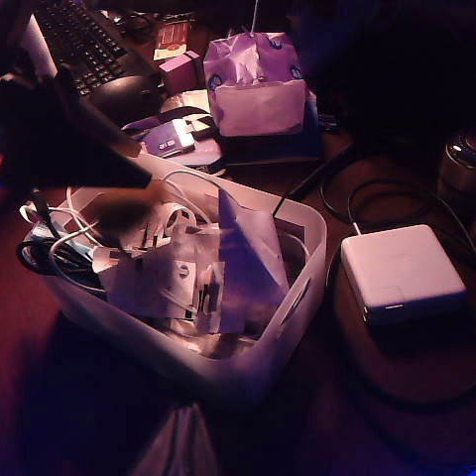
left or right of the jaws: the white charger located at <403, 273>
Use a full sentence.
Compared with the jaws, the white charger located at <403, 273> is off to the right.
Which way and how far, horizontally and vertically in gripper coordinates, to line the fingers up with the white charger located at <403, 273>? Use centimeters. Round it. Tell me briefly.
It's 15 cm to the right and 14 cm down.
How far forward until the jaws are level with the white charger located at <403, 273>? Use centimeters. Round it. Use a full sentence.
Projected onto the approach axis, the distance from the fingertips to the white charger located at <403, 273> comes to 24 cm.
